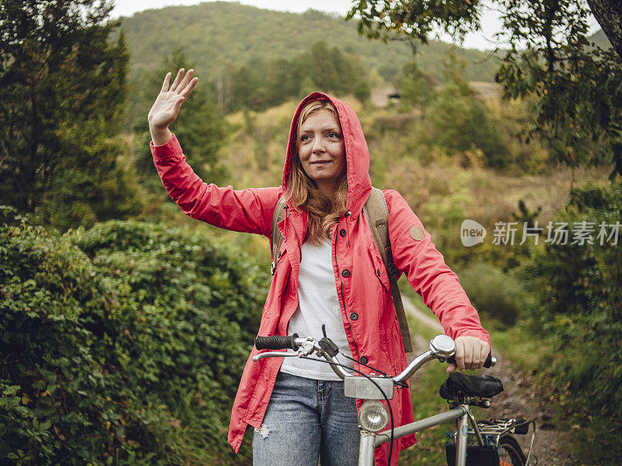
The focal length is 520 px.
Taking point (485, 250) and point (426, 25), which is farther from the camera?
point (485, 250)

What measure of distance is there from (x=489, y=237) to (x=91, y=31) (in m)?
15.3

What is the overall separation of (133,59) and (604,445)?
6.58 metres

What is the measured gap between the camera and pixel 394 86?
44532mm

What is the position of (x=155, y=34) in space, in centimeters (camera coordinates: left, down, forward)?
(352, -449, 1171)

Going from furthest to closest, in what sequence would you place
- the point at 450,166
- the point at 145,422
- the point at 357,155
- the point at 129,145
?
the point at 450,166, the point at 129,145, the point at 145,422, the point at 357,155

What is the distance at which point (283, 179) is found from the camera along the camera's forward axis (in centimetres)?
234

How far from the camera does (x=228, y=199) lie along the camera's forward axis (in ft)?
7.28

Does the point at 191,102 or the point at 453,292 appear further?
the point at 191,102

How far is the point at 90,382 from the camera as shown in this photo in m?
3.32

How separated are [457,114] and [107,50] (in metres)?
24.2

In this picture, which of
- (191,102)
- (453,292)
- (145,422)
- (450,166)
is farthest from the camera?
(450,166)

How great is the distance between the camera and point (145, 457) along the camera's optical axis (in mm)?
3607

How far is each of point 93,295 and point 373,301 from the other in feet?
8.20

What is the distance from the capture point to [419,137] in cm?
2947

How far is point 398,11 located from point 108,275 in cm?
315

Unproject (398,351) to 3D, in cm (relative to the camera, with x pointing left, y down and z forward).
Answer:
(-35, 48, 209)

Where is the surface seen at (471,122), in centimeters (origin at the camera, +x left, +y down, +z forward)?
(-817, -560, 2650)

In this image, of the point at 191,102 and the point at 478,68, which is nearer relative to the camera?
the point at 191,102

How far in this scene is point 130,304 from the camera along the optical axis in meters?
4.16

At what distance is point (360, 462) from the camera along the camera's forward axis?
166 cm

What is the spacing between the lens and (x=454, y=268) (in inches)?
627

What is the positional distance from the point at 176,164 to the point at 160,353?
270 centimetres
